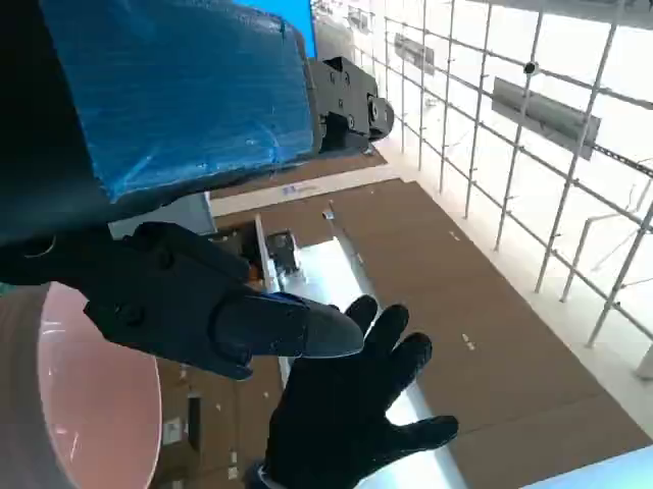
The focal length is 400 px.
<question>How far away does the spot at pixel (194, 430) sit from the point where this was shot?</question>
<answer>The scene depth at the spot at pixel (194, 430) is 6.6 ft.</answer>
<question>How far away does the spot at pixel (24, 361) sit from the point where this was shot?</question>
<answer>The scene depth at the spot at pixel (24, 361) is 0.8 ft.</answer>
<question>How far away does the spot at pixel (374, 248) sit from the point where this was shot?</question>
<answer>The scene depth at the spot at pixel (374, 248) is 10.8 ft.</answer>
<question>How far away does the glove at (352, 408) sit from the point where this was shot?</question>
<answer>The scene depth at the glove at (352, 408) is 1.0 ft.</answer>
